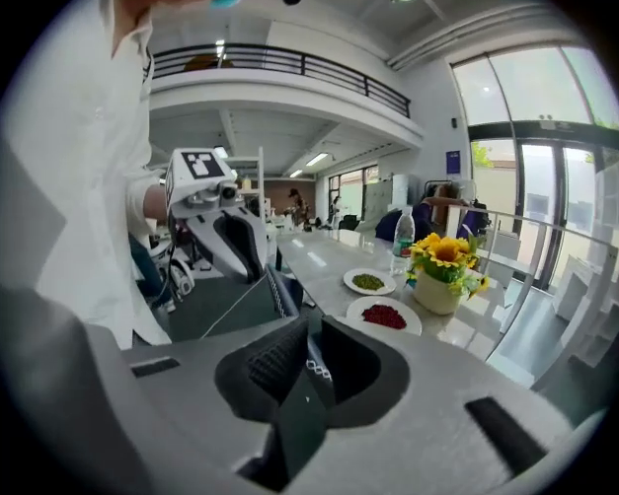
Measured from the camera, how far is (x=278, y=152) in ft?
13.040

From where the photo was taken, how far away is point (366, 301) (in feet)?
1.087

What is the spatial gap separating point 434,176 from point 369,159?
2.153 m

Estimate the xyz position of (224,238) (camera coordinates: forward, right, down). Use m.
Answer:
(0.162, -0.100, -0.011)

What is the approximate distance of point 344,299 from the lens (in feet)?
1.195

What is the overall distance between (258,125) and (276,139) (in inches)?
31.04

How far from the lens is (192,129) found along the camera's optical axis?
2.034 metres

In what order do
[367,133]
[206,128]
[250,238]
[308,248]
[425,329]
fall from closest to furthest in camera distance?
1. [250,238]
2. [425,329]
3. [308,248]
4. [206,128]
5. [367,133]

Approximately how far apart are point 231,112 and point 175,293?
2.910 meters

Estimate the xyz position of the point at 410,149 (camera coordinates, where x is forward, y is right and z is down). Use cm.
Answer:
(275.2, 241.6, -233.9)

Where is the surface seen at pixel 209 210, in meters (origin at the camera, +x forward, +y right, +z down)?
(0.176, -0.135, -0.049)

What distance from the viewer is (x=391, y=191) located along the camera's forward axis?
3166mm

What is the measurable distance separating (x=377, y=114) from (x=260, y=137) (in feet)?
8.557

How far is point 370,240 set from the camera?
0.962 metres

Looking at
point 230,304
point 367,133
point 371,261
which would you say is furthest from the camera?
point 367,133

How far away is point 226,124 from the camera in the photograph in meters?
1.961

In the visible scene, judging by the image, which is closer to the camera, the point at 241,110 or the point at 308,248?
the point at 308,248

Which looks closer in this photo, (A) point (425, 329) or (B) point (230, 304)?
(A) point (425, 329)

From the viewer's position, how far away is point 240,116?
2.026 m

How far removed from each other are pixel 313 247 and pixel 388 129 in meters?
2.928

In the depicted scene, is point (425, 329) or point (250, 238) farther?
point (425, 329)

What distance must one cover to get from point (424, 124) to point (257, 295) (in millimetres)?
4604

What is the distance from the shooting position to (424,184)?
267.9 centimetres
